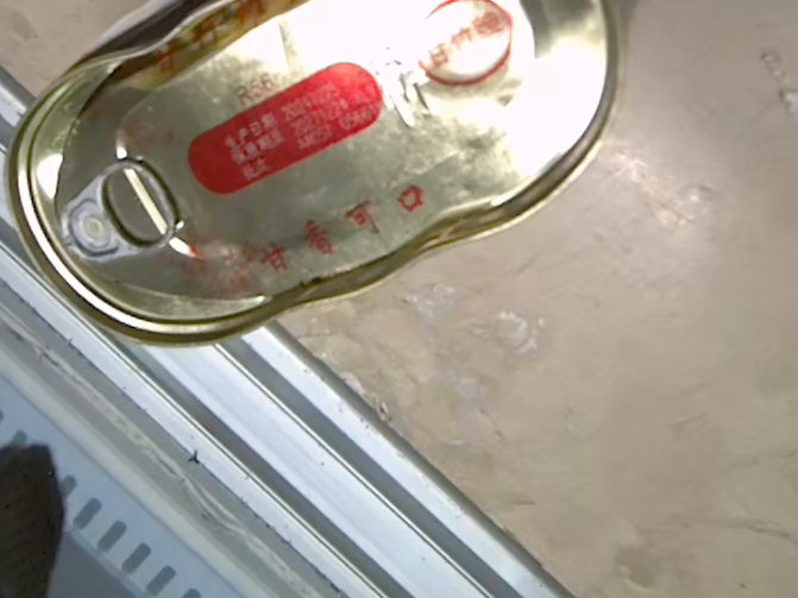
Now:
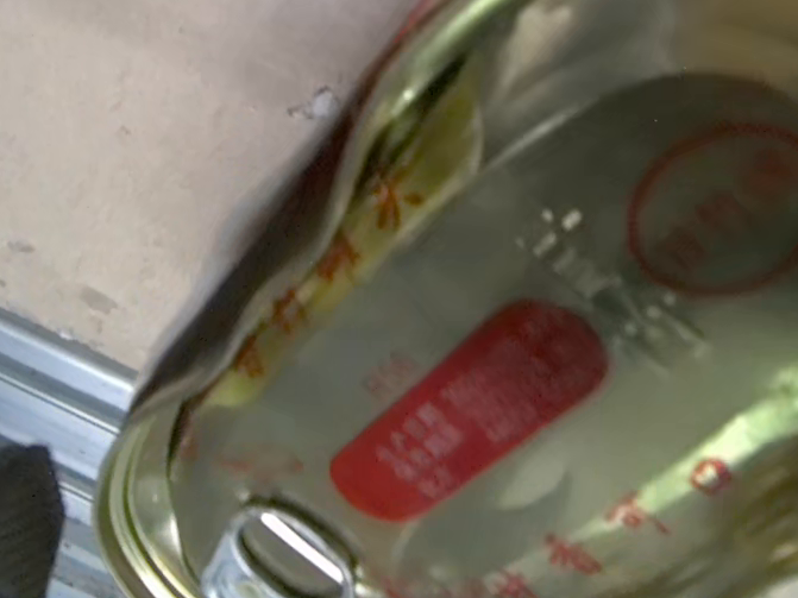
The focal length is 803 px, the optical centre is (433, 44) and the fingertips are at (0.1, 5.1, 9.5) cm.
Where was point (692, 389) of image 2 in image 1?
[416, 135]
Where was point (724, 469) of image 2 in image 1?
[420, 197]
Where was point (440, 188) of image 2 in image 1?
out of view
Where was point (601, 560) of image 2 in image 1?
[334, 245]
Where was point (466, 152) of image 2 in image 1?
out of view
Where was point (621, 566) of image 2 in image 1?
[344, 252]
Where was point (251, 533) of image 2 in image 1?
[113, 183]
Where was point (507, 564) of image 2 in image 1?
[276, 238]
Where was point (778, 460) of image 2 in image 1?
[448, 200]
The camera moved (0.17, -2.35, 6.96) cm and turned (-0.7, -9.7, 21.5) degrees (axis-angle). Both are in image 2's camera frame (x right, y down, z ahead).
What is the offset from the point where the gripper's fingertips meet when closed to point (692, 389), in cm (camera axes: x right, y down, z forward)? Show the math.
In image 1: (416, 135)
Lens distortion: small
Corrected for the turn = (416, 135) rotated by (0.7, 9.7, -21.5) degrees = (583, 101)
Parallax in y = 101 - 389 = -288 px
Pixels from centre = 101 - 44 = 57 px
Depth = (focal length · move down - pixels from centre · move ahead) / parallax = (803 · (-2.35) - 57 · 6.96) / (-288) = (-1887.05 - 396.72) / (-288) = -2283.77 / (-288) = 7.9 cm
Right of the camera ≈ 2.6 cm
Down from the camera ≈ 3.2 cm
Offset = (right, down, depth) - fingertips = (2.6, 3.2, 7.9) - (0.1, 5.1, 9.5) = (2.5, -1.9, -1.6) cm
Would the fingertips close on that exact spot? no
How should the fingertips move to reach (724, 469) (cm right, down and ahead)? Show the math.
In image 1: (420, 197)
Lens distortion: small
Corrected for the turn = (420, 197) rotated by (0.7, 9.7, -21.5) degrees = (610, 158)
Parallax in y = 158 - 469 = -311 px
Pixels from centre = 158 - 44 = 114 px
Depth = (focal length · move down - pixels from centre · move ahead) / parallax = (803 · (-2.35) - 114 · 6.96) / (-311) = (-1887.05 - 793.44) / (-311) = -2680.49 / (-311) = 8.6 cm
Right of the camera ≈ 3.1 cm
Down from the camera ≈ 4.3 cm
Offset = (right, down, depth) - fingertips = (3.1, 4.3, 8.6) - (0.1, 5.1, 9.5) = (3.0, -0.8, -0.9) cm
Would the fingertips close on that exact spot? maybe
